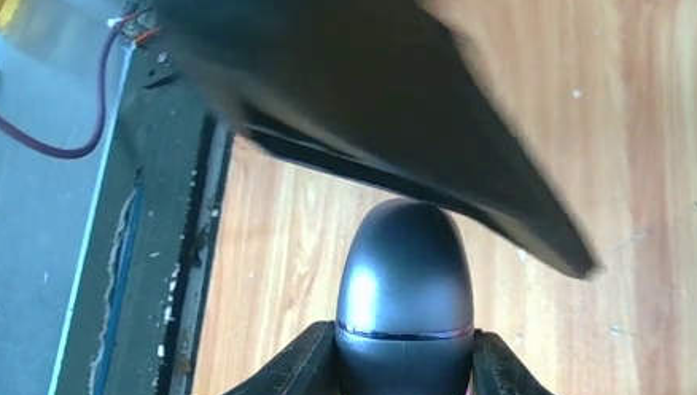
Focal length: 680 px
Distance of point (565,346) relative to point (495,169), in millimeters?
161 mm
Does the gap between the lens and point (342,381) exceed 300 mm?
nope
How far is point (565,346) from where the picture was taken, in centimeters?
24.6 cm
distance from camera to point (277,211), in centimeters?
39.7 cm
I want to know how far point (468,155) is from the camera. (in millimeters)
104 mm
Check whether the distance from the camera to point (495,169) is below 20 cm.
yep
